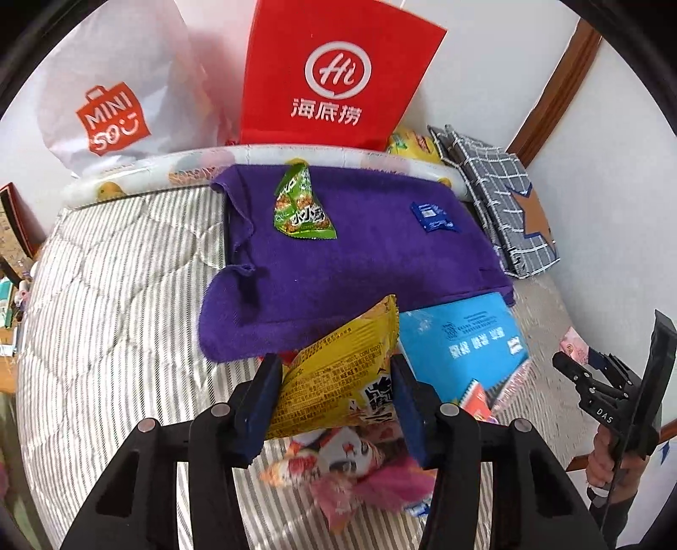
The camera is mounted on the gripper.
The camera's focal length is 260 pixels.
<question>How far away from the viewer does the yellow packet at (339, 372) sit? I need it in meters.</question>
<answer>0.102 meters</answer>
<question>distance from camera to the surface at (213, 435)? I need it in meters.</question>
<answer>0.062 meters</answer>
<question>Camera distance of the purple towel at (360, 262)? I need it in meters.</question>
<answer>0.275 meters</answer>
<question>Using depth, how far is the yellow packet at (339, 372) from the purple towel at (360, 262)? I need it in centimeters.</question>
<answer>18.7 centimeters</answer>
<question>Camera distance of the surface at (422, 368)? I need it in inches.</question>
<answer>6.7 inches</answer>
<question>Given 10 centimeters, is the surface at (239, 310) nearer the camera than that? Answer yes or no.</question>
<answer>no</answer>
